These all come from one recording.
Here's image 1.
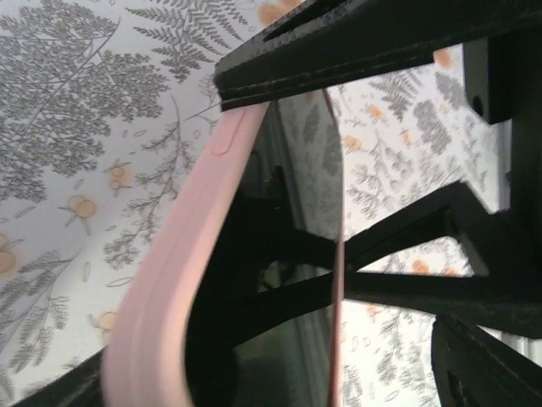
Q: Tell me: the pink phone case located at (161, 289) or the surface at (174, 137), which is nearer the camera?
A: the pink phone case located at (161, 289)
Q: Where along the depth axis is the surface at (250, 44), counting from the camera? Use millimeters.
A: about 92 millimeters
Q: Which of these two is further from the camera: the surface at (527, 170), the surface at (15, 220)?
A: the surface at (15, 220)
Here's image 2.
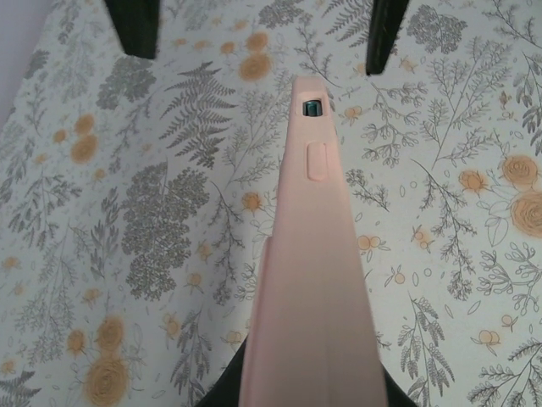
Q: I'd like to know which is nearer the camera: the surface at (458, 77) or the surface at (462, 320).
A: the surface at (462, 320)
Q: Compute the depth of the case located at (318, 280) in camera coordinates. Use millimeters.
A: about 59 millimeters
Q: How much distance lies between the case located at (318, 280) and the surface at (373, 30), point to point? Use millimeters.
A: about 105 millimeters
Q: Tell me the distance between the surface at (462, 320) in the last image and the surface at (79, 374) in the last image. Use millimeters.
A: about 346 millimeters
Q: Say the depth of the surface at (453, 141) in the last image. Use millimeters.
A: about 323 millimeters
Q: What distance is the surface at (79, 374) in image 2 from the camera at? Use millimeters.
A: about 357 millimeters
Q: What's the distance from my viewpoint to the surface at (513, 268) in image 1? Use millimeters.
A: about 114 millimeters
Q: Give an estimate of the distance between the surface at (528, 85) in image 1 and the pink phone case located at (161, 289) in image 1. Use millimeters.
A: about 110 millimeters
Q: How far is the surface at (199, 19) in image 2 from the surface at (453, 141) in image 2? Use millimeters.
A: about 375 millimeters
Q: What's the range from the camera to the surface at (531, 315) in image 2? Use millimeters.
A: about 254 millimeters
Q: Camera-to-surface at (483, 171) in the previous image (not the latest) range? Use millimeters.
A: about 418 millimeters
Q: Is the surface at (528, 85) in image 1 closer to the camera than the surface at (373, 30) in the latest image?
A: yes
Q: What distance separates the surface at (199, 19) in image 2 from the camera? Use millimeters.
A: about 505 millimeters
